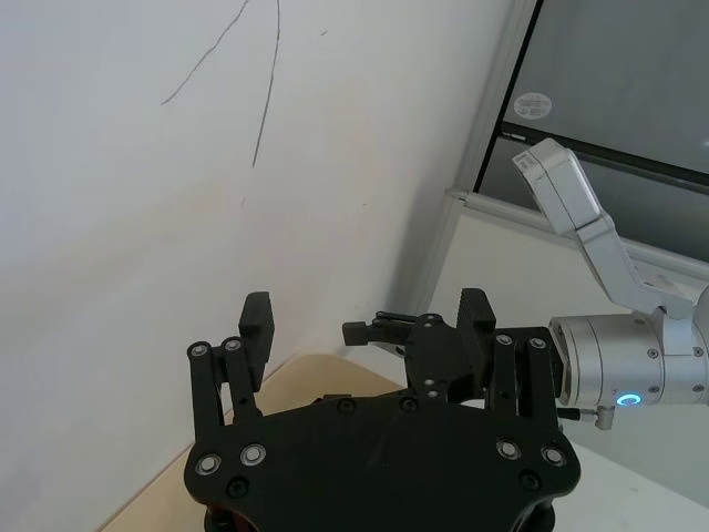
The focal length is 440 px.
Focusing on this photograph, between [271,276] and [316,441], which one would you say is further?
[271,276]

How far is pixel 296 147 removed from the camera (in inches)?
13.36

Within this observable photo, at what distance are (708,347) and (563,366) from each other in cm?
7.8

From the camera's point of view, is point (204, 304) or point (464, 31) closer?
point (204, 304)

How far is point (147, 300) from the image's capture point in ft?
0.840

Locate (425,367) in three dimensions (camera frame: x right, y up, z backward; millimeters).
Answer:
(44, -61, -266)

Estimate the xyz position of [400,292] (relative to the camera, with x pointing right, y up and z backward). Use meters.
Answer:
(0.103, -0.054, -0.962)

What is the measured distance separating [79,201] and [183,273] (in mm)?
93

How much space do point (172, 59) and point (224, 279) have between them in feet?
0.530

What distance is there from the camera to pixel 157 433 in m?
0.316

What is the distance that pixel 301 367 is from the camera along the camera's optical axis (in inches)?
19.25

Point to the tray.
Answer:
(316, 378)

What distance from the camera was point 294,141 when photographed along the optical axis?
0.331 meters

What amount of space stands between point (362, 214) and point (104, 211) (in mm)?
369

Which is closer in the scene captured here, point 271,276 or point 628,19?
point 271,276

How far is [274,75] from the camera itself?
0.277m

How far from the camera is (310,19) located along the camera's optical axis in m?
0.285

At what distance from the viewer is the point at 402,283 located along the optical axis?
37.64 inches
